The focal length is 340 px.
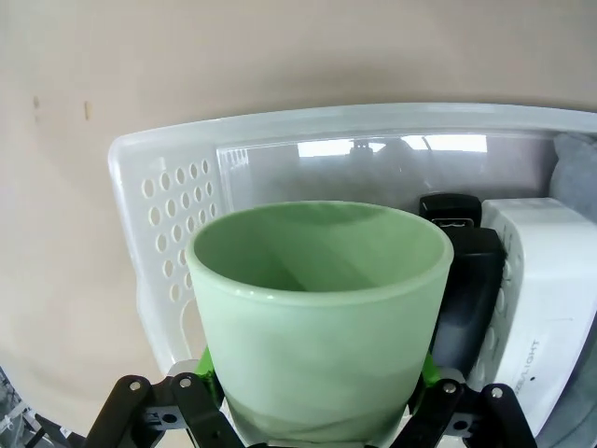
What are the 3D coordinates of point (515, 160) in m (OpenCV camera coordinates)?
(0.109, -0.037, 0.139)

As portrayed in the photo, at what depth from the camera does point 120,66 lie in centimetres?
17.6

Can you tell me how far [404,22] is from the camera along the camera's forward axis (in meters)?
0.133

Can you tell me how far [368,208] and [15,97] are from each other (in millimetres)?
306

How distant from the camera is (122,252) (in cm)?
22.5

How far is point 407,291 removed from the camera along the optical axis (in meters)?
0.067

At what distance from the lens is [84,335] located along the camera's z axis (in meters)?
0.282

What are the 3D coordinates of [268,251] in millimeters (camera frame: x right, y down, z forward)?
(-9, 6, 125)

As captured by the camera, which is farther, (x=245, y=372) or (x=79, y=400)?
(x=79, y=400)

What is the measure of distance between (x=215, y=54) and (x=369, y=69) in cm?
8.1

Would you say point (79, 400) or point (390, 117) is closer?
point (390, 117)

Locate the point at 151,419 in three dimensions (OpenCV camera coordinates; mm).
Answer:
(-43, 57, 88)

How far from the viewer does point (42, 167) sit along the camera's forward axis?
0.223m

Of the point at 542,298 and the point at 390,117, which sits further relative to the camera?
the point at 390,117

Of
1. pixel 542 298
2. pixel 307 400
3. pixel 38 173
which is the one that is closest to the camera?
pixel 307 400

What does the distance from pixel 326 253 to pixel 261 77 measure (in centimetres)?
9.7

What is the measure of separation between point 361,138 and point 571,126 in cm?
11.2

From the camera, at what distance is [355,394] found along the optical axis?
3.02 inches

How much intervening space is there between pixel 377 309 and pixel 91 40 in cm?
23.7

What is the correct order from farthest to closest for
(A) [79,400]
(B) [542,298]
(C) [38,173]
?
(A) [79,400] > (C) [38,173] > (B) [542,298]

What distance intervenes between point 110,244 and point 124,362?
0.125m

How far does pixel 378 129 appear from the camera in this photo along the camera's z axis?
0.505ft

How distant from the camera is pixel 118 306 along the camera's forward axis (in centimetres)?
24.8
